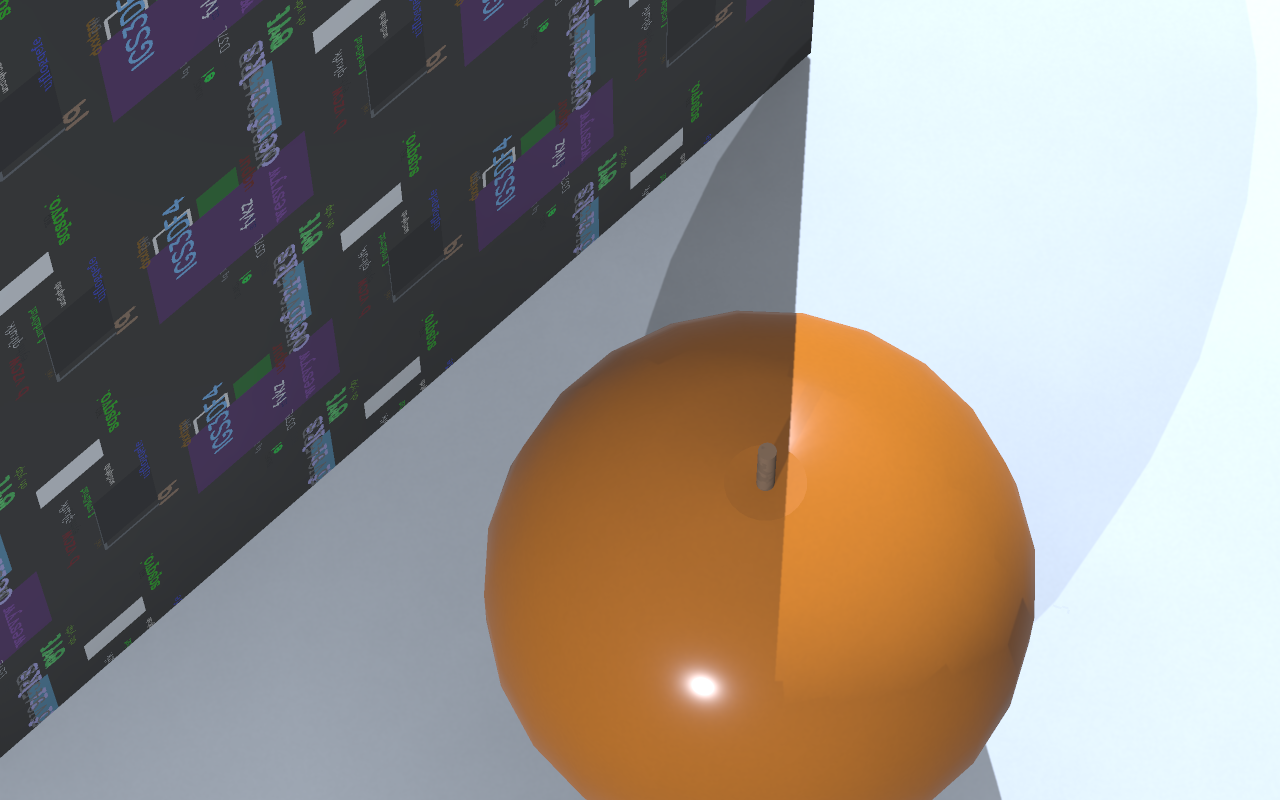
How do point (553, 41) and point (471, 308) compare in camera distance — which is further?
point (471, 308)

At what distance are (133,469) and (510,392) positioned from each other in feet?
0.268

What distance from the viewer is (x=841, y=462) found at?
0.593 meters

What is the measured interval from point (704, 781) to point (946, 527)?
47 millimetres

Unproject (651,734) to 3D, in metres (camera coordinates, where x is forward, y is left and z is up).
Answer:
(0.593, -0.002, -0.045)

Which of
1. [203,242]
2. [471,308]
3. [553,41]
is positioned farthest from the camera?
[471,308]

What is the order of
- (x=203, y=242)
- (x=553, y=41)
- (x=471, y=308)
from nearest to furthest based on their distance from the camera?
(x=203, y=242) < (x=553, y=41) < (x=471, y=308)

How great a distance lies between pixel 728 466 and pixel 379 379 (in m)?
0.085

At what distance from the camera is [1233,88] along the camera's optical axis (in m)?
0.698

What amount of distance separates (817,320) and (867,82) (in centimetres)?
9.1

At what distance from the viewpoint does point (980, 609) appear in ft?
1.960

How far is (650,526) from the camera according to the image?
590 millimetres

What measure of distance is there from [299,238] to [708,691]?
0.084 metres

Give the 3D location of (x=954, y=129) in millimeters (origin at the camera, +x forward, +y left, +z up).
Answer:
(695, -50, 43)

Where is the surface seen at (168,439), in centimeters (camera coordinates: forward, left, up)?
(61.4, 6.6, -0.6)

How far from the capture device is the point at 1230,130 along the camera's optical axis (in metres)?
0.695

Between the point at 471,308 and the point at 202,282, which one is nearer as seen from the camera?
the point at 202,282

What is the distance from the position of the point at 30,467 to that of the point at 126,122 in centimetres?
6.8

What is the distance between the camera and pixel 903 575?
590mm

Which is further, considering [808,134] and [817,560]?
[808,134]

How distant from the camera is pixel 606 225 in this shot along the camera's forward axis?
0.685 meters

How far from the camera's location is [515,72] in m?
0.616

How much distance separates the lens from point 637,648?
0.589m
